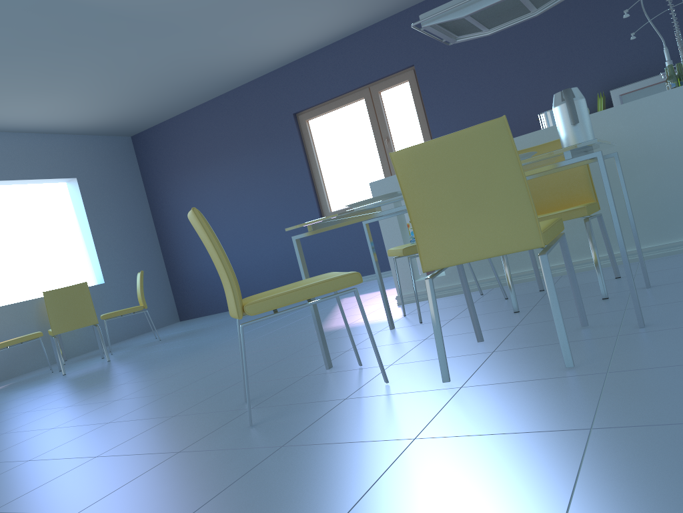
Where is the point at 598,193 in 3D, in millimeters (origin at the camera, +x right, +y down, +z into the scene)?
(1353, -332, 3112)

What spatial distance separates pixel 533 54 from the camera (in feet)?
17.1

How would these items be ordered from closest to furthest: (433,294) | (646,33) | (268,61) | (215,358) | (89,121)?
(433,294), (215,358), (646,33), (268,61), (89,121)

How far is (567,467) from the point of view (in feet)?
3.42

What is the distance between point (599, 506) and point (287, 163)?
5989mm

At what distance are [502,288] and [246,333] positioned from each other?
2.15 meters

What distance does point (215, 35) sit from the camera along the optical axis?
5.17 m

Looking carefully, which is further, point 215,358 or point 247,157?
point 247,157

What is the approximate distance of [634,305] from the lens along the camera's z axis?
180cm

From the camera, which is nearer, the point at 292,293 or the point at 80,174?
the point at 292,293

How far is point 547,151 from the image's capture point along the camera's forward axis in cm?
279

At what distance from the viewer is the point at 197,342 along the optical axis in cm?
469

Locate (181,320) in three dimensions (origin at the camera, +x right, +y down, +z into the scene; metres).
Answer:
(-2.11, 0.85, 7.78)

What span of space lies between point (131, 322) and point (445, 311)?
5.13 m

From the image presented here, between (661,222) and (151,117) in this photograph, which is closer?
(661,222)

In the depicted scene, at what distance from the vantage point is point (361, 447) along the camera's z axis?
4.61 feet

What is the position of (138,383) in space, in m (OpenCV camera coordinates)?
(-1.15, 0.71, 3.34)

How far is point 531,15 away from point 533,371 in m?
2.80

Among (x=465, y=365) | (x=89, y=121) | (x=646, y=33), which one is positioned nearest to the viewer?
(x=465, y=365)

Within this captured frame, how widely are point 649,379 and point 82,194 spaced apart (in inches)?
267

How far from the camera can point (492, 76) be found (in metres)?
5.42

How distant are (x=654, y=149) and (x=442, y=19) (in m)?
1.36

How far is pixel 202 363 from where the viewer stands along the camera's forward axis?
3476 mm
